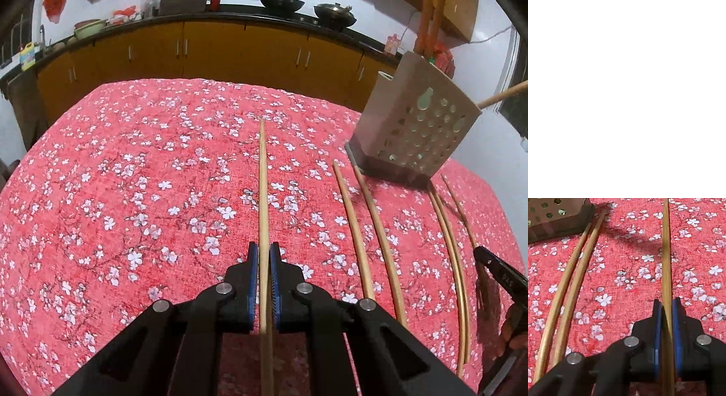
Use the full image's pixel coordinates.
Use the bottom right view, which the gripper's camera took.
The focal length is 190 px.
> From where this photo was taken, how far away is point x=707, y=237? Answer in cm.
15.6 centimetres.
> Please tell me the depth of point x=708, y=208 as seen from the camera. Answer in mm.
It's about 176 millimetres away.
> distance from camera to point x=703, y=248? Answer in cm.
Somewhere near 15.1 centimetres.
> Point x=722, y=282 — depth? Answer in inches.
5.1 inches or so.
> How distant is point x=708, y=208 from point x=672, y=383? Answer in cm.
Approximately 18.2 centimetres.
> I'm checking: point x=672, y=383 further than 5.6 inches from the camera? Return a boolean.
False
